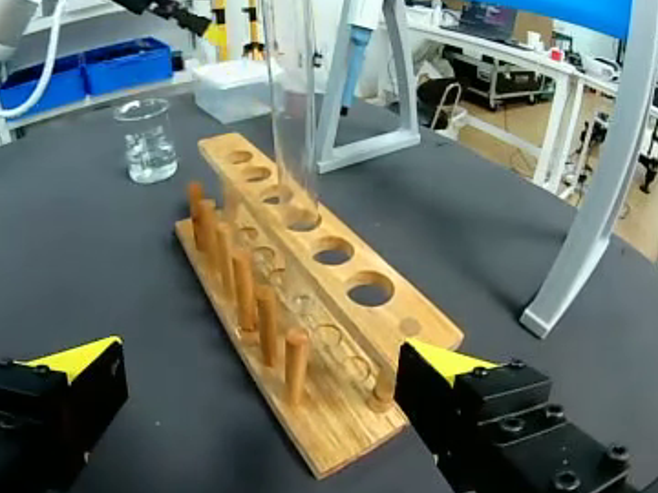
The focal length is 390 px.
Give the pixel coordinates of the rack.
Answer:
(311, 304)

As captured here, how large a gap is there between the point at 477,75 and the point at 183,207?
125.52 inches

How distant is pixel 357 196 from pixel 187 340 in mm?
224

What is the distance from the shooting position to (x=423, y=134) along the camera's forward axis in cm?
52.3

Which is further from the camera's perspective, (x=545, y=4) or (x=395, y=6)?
(x=395, y=6)

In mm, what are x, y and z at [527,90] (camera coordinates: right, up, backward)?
(1902, 1361, -3031)

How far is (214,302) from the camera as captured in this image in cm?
25.7

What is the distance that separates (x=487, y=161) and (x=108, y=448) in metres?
0.496

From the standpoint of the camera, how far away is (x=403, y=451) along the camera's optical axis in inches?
7.52

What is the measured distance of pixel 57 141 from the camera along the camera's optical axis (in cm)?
49.4

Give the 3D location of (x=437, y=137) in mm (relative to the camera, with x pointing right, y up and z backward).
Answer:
(157, 148, -515)

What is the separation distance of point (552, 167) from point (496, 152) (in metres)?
0.682

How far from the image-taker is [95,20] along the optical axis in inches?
62.45

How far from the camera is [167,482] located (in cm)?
16.4

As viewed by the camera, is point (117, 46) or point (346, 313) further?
point (117, 46)

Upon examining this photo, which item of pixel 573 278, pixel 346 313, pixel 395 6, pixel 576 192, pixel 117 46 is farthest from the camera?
pixel 576 192

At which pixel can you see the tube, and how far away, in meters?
(289, 84), 0.156 meters

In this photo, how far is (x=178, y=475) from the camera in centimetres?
16.9

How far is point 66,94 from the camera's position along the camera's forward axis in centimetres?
131.0
